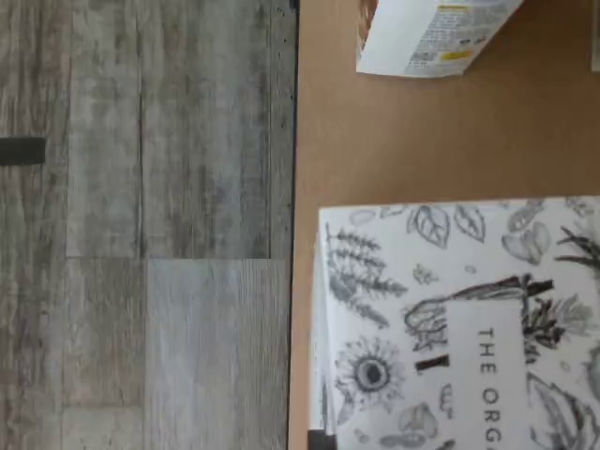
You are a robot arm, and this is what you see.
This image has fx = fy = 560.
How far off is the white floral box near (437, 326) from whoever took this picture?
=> 4.9 in.
